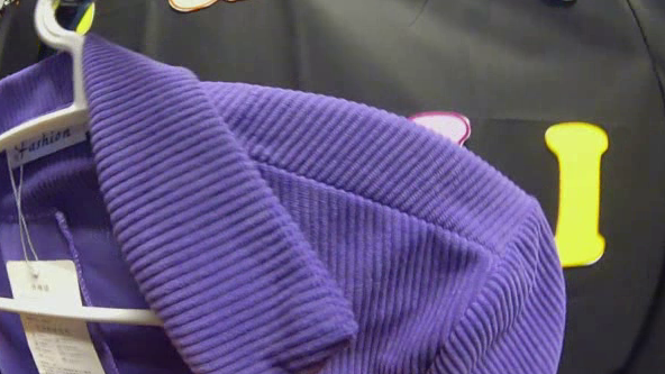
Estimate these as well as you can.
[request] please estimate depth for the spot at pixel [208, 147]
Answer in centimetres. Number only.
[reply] 9.5
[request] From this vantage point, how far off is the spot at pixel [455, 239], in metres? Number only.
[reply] 0.109
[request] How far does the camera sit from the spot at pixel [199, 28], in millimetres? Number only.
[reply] 609
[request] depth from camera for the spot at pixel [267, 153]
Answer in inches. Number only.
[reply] 4.3
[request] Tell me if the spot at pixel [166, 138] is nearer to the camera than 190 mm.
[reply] yes
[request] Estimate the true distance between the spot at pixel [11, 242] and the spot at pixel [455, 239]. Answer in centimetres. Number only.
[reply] 19.1
